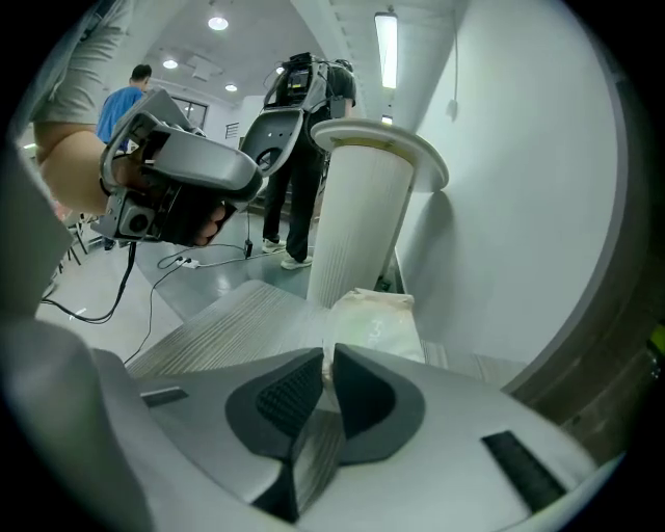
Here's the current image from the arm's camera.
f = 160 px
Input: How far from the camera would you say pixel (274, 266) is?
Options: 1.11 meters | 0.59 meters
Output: 1.11 meters
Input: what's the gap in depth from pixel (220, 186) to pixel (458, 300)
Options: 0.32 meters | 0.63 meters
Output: 0.32 meters
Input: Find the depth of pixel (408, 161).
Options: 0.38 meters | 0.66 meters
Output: 0.38 meters
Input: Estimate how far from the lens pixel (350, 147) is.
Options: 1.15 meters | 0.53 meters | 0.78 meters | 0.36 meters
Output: 0.36 meters
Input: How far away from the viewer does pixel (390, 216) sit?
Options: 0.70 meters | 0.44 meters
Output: 0.44 meters
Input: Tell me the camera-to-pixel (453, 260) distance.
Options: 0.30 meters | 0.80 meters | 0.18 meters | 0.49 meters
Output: 0.49 meters
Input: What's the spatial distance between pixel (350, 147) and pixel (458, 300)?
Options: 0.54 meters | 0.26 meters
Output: 0.54 meters
